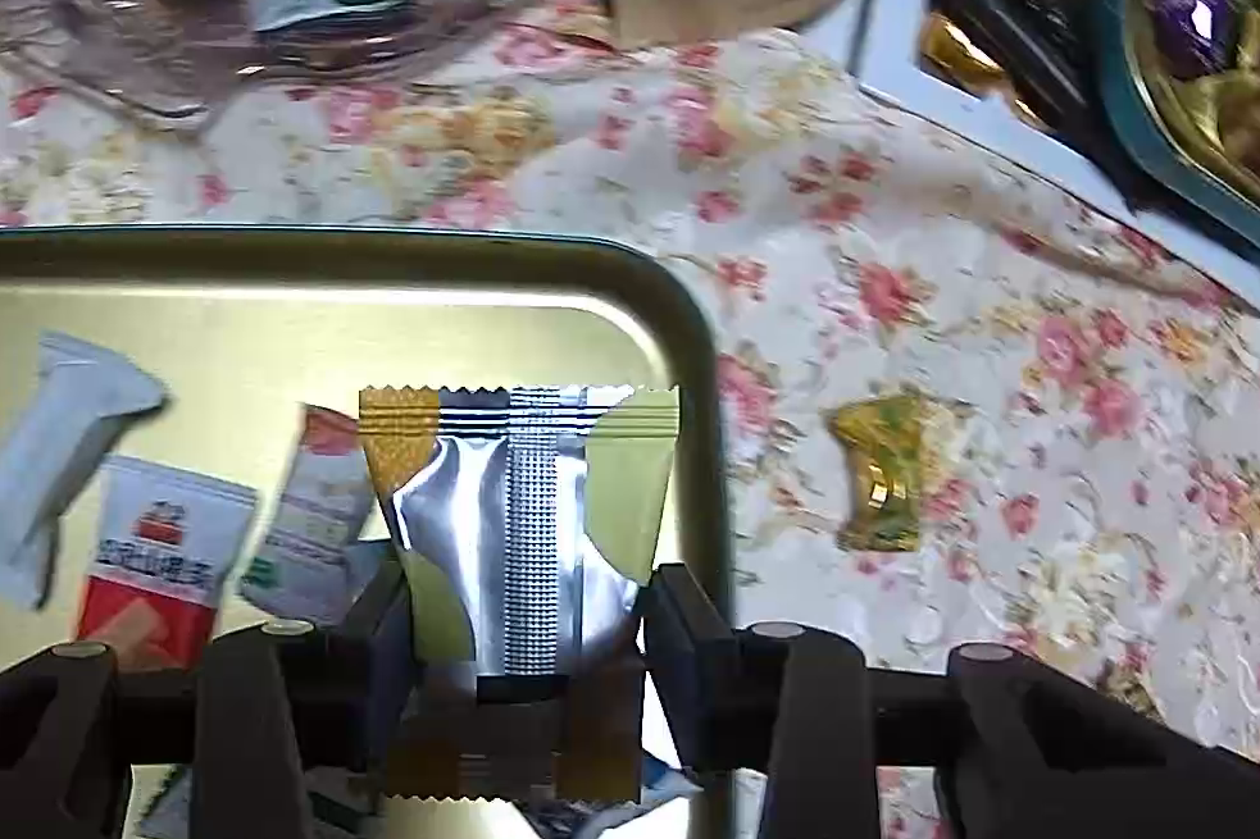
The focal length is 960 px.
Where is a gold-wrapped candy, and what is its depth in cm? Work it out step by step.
Position in the image: (886, 468)
Opposite edges: (875, 397), (888, 553)
Size in the image = √((888 − 875)² + (553 − 397)²) = 157 px
True size ≈ 5.1 cm
Distance = focal length × true size ÷ size in the image = 960 × 5.1 ÷ 157 = 31.2 cm
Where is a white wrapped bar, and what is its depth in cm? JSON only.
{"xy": [53, 468], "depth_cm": 23.6}
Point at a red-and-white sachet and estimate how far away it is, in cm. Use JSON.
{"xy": [157, 565], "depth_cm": 24.4}
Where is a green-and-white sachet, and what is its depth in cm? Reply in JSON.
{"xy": [315, 516], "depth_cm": 25.3}
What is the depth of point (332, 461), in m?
0.258
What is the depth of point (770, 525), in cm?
28.7
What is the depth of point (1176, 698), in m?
0.290
